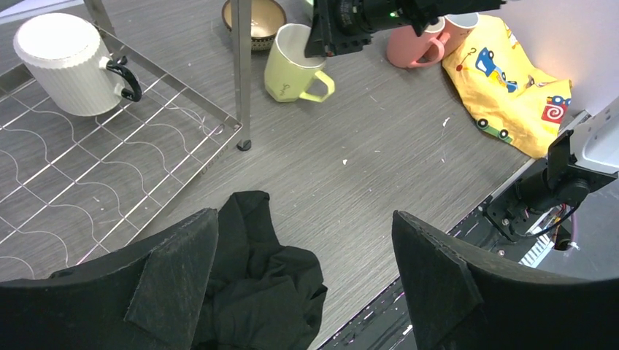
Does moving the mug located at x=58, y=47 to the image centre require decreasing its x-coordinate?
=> No
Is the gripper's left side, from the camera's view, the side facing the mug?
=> Yes
